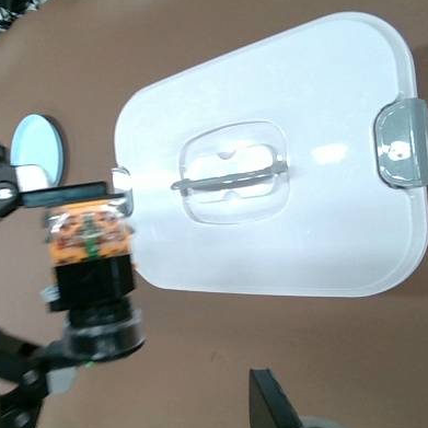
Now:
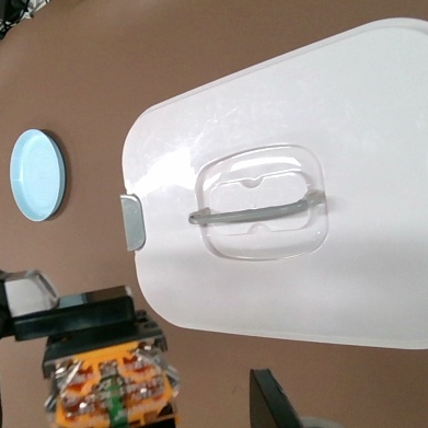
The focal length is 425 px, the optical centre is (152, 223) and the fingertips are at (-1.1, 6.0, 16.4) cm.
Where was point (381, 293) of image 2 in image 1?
[330, 248]
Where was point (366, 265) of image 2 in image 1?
[318, 224]
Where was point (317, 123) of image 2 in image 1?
[282, 102]
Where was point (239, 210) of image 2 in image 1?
[213, 177]
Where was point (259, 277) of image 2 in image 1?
[231, 239]
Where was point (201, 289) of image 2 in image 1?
[180, 251]
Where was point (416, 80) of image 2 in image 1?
[362, 64]
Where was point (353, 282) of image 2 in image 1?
[307, 240]
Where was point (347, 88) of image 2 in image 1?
[307, 71]
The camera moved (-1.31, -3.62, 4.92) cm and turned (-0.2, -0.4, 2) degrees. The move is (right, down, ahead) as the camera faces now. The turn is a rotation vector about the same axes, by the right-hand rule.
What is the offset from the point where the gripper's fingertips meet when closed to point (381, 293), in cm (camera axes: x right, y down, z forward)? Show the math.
Match in image 1: (330, 248)
Lens distortion: small
Without the rotation = (330, 248) rotated by (0.2, 0.4, -2) degrees = (334, 240)
Parallax in y = 240 - 293 = -53 px
Pixels from centre = 240 - 223 = 17 px
Depth = (focal length × move down - pixels from centre × move ahead) / parallax = (425 × (-3.62) - 17 × 4.92) / (-53) = (-1538.5 - 83.64) / (-53) = -1622.14 / (-53) = 30.6 cm
Right of the camera = (x - centre x) × depth / focal length = (381 - 152) × 30.6 / 425 = 16.5 cm
Down from the camera = (y - centre y) × depth / focal length = (293 - 223) × 30.6 / 425 = 5.0 cm
Offset = (right, down, depth) - fingertips = (16.5, 5.0, 30.6) - (-1.1, 6.0, 16.4) = (17.6, -1.0, 14.2) cm
Would the fingertips close on that exact spot? no
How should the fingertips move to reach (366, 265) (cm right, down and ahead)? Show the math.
Match in image 1: (318, 224)
Lens distortion: small
Without the rotation = (318, 224) rotated by (0.2, 0.4, -2) degrees = (321, 217)
Parallax in y = 217 - 265 = -48 px
Pixels from centre = 217 - 223 = -6 px
Depth = (focal length × move down - pixels from centre × move ahead) / parallax = (425 × (-3.62) - (-6) × 4.92) / (-48) = (-1538.5 - (-29.52)) / (-48) = -1508.98 / (-48) = 31.4 cm
Right of the camera = (x - centre x) × depth / focal length = (366 - 152) × 31.4 / 425 = 15.8 cm
Down from the camera = (y - centre y) × depth / focal length = (265 - 223) × 31.4 / 425 = 3.1 cm
Offset = (right, down, depth) - fingertips = (15.8, 3.1, 31.4) - (-1.1, 6.0, 16.4) = (16.9, -2.9, 15.0) cm
Would the fingertips close on that exact spot? no
